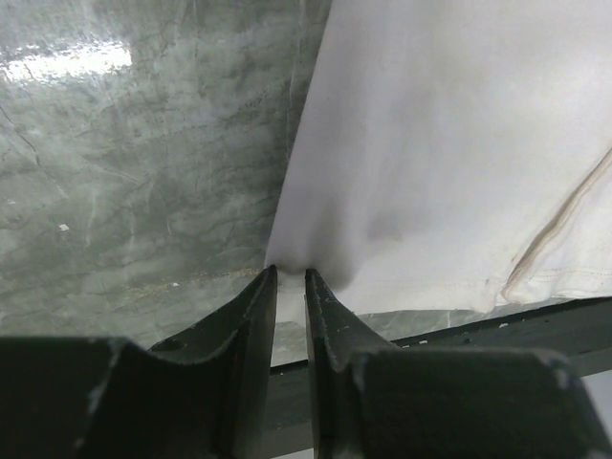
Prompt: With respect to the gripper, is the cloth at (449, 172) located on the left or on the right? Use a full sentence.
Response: For alignment with the cloth at (449, 172), the direction of travel is right.

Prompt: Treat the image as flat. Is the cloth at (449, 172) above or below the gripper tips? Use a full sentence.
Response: In the image, the cloth at (449, 172) is above the gripper tips.

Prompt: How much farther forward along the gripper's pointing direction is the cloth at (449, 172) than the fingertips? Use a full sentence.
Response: The forward distance from the fingertips along the gripper's pointing direction to the cloth at (449, 172) is 2.0 centimeters.

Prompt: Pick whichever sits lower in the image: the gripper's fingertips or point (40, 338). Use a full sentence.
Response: Point (40, 338) is lower in the image.

